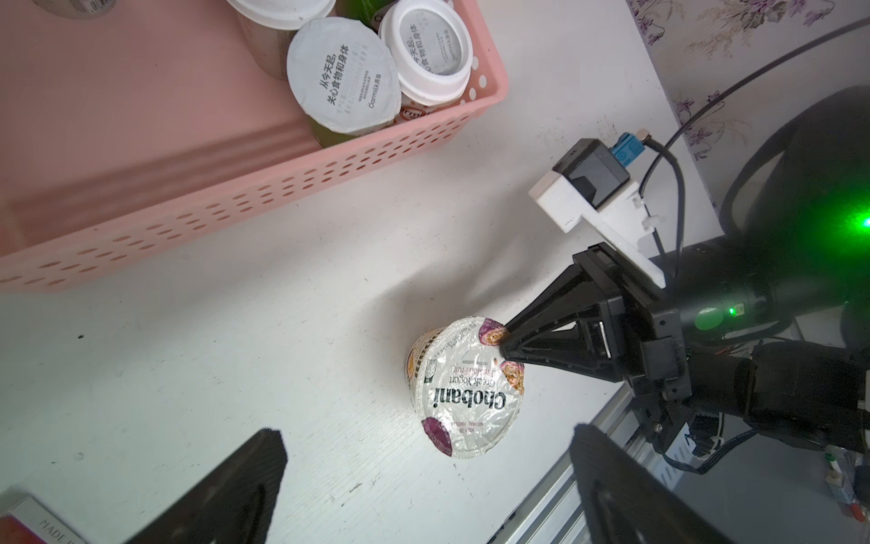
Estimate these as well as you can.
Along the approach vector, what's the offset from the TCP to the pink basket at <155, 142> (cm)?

16.5 centimeters

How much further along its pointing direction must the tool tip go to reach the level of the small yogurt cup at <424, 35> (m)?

0.204 meters

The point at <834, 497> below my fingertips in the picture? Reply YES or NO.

YES

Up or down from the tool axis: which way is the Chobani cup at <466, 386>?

down

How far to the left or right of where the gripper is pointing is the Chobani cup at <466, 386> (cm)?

right by 2.6 centimeters

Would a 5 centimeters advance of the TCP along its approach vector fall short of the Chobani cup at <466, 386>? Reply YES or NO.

YES

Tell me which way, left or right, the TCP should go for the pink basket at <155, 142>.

left

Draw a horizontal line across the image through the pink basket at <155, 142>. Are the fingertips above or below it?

below

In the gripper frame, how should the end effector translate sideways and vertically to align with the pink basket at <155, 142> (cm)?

left by 19.2 centimeters / up by 6.5 centimeters

